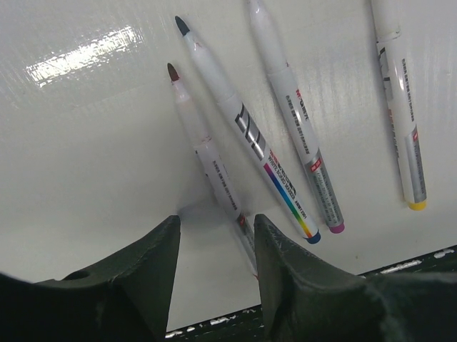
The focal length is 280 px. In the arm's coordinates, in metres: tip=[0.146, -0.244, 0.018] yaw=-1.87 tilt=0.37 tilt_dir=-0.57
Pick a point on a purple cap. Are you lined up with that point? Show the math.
Purple cap: at (337, 229)
Where the gripper would land: (215, 212)
Gap right in the image ≈ 0.068 m
Gap up in the image ≈ -0.011 m
Image right, in the arm's axes = (cos(yaw), sin(yaw)) = (cos(-1.87), sin(-1.87)) = (-0.295, -0.956)
Image up, in the arm's axes = (-sin(yaw), cos(yaw)) = (0.956, -0.295)
Move = gap right × image right + gap up × image up = 0.068 × (-0.295, -0.956) + (-0.011) × (0.956, -0.295) = (-0.031, -0.062) m
Target = tip + move = (0.146, -0.244) + (-0.031, -0.062) = (0.115, -0.306) m
Distance to move = √((-0.031)² + (-0.062)²) = 0.069 m
Lined up (within 0.02 m)? 0.069 ≥ 0.02, so no
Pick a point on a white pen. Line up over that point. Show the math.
White pen: at (230, 105)
Where the gripper would land: (215, 212)
Gap right in the image ≈ 0.006 m
Gap up in the image ≈ 0.061 m
Image right, in the arm's axes = (cos(yaw), sin(yaw)) = (cos(-1.87), sin(-1.87)) = (-0.295, -0.956)
Image up, in the arm's axes = (-sin(yaw), cos(yaw)) = (0.956, -0.295)
Move = gap right × image right + gap up × image up = 0.006 × (-0.295, -0.956) + 0.061 × (0.956, -0.295) = (0.057, -0.024) m
Target = tip + move = (0.146, -0.244) + (0.057, -0.024) = (0.203, -0.268) m
Distance to move = √(0.057² + (-0.024)²) = 0.062 m
Already lined up (within 0.02 m)? 0.062 ≥ 0.02, so no
